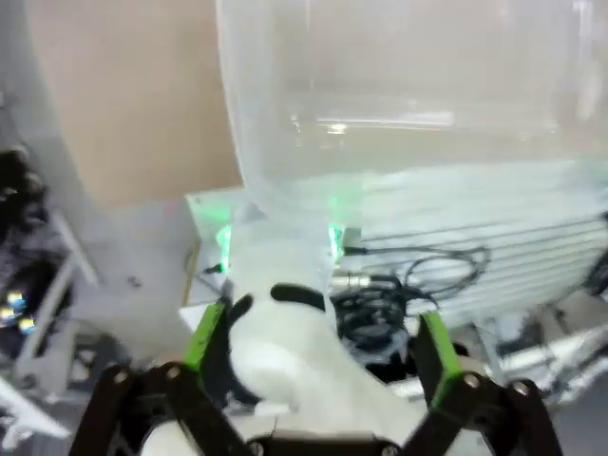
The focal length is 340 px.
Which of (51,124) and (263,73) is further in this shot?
(51,124)

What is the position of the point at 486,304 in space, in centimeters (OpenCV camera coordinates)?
(40.2, 15.7, 67.6)

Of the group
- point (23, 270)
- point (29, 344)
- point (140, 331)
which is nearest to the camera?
point (29, 344)

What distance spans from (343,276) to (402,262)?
0.124 meters

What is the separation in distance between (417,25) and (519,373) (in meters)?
0.837

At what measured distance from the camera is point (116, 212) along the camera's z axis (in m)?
1.365

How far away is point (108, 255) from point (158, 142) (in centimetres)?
148.8

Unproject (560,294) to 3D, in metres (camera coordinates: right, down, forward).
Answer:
(0.645, 0.156, 0.690)

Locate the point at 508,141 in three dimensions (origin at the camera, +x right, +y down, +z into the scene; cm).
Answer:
(20.1, -9.1, 29.0)

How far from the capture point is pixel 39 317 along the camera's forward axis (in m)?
1.096

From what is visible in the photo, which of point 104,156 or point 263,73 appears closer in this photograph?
point 263,73

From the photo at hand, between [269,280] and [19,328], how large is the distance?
5.369ft

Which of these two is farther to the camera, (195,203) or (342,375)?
(195,203)

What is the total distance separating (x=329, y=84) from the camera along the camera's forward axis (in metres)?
0.255

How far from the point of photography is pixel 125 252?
150.0 cm

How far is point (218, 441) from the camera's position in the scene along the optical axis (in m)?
0.071

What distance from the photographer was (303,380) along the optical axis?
0.276 meters

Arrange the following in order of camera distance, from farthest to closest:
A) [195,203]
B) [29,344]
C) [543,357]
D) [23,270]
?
[23,270]
[29,344]
[543,357]
[195,203]

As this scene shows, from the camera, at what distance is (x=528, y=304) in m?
0.700

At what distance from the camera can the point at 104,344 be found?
1.851m

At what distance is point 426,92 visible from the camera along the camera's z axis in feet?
0.856

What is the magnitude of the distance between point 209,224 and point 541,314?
81.3 centimetres

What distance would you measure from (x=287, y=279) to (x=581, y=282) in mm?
796
